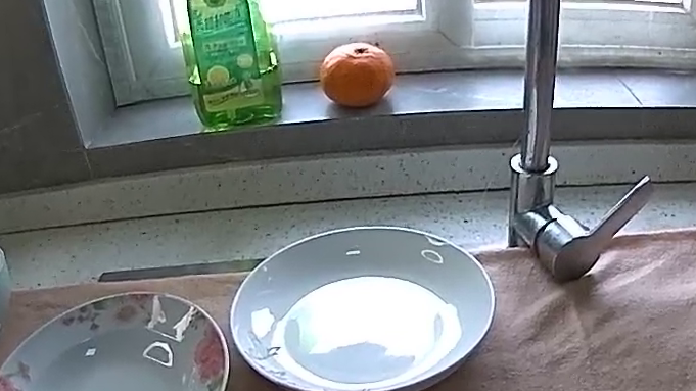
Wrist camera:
Query: Is the orange at pixel (356,74)'s pixel column index in the image higher than the green soap bottle at pixel (226,29)'s?
Result: Yes
Query: A point further along the ray from the green soap bottle at pixel (226,29) past the orange at pixel (356,74) lies on which side of the orange at pixel (356,74), left or right?
Result: Right
